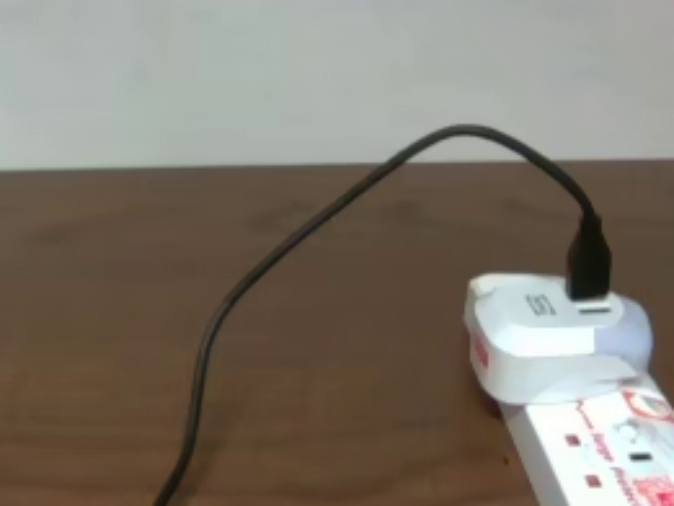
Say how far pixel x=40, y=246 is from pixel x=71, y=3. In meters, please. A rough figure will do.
0.17 m
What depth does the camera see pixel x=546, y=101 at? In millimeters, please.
622 mm
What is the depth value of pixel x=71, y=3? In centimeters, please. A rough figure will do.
56 cm
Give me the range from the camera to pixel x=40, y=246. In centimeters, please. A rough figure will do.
51 cm
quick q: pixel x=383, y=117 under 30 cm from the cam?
No
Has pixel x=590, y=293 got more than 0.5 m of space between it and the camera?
No
